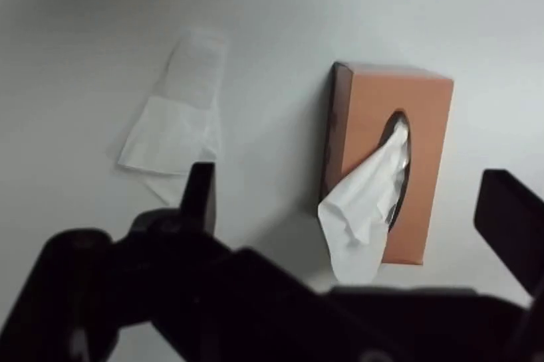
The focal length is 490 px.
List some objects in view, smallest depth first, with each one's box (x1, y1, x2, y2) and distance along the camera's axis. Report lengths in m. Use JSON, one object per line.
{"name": "white tissue", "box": [318, 120, 410, 284], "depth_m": 0.479}
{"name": "white tissue", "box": [118, 31, 226, 207], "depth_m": 0.671}

